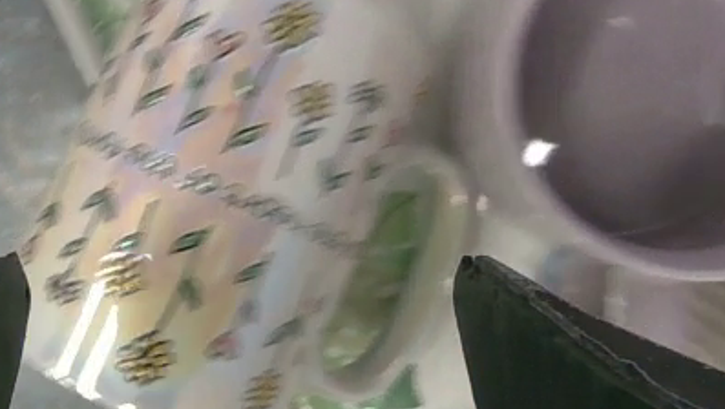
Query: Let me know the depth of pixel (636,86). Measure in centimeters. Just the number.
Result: 26.9
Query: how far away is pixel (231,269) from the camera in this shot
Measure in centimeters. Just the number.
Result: 18.1
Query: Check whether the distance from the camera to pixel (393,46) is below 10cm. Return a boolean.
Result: False
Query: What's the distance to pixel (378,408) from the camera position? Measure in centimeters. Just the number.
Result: 28.6
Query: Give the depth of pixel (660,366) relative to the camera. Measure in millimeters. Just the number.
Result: 98
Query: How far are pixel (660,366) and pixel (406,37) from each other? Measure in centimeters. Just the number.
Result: 12.2
